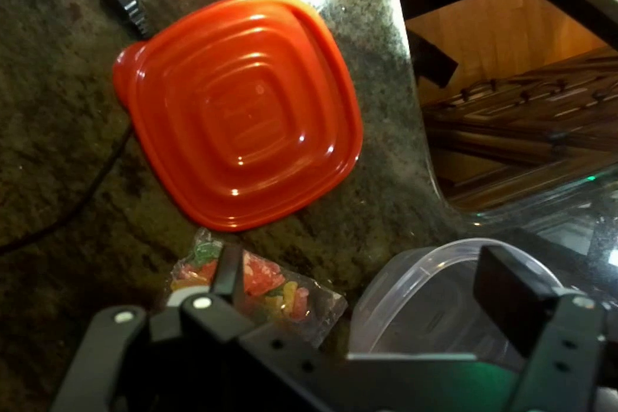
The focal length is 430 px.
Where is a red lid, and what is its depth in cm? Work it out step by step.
Position in the image: (235, 90)
Opposite edges: (148, 157), (344, 64)
Span in pixels = sqrt((344 - 148)**2 + (157 - 64)**2) = 217 px
Physical span ~ 15.7 cm
Distance = focal length * physical span / span in pixels = 430 * 15.7 / 217 = 31.1 cm
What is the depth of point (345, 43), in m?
0.323
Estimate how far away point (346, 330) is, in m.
0.382
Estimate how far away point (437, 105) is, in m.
1.097
